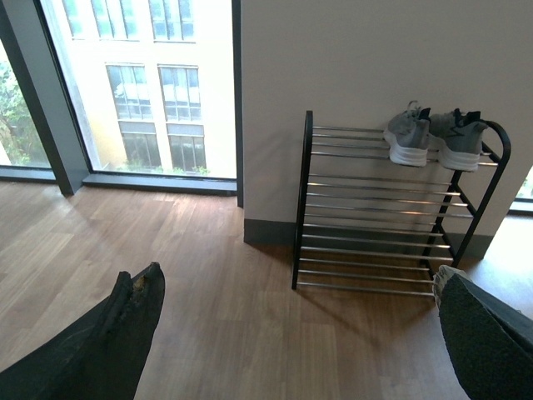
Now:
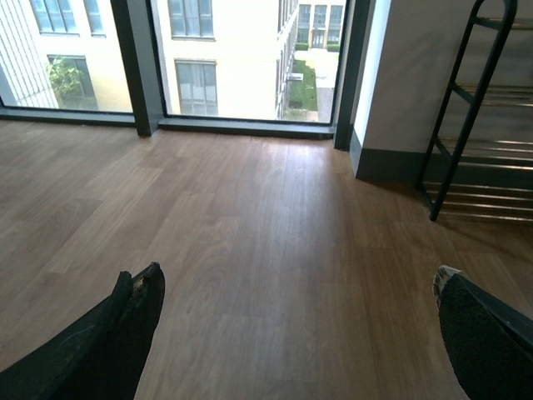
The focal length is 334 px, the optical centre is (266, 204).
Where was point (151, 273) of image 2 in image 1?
on the gripper
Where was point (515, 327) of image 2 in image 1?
on the gripper
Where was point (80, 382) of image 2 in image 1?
on the gripper
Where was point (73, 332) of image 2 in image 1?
on the gripper
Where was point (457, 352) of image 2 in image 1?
on the gripper
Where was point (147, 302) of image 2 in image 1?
on the gripper
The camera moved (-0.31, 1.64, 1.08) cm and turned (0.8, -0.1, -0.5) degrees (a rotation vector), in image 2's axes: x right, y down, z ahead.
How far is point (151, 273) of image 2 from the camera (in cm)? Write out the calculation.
Match in image 1: it moves with the camera, so can't triangulate
Estimated depth ~ 9.1 cm
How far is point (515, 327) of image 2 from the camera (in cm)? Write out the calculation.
Match in image 1: it moves with the camera, so can't triangulate
Estimated depth ~ 7.2 cm
